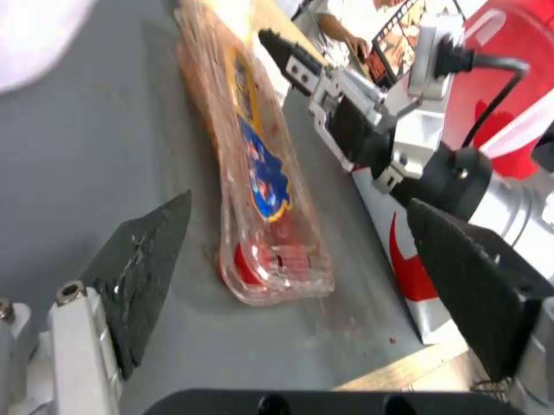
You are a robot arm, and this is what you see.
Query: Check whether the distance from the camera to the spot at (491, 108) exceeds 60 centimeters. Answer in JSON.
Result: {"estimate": false}
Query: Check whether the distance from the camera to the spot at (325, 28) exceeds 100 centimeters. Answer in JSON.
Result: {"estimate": true}
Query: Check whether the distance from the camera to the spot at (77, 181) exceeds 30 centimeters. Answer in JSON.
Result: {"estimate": false}
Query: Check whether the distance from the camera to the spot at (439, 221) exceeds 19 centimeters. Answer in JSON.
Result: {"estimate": false}
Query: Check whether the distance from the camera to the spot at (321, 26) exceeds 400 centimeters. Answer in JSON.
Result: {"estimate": false}
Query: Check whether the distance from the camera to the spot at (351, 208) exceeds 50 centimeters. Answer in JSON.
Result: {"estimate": false}
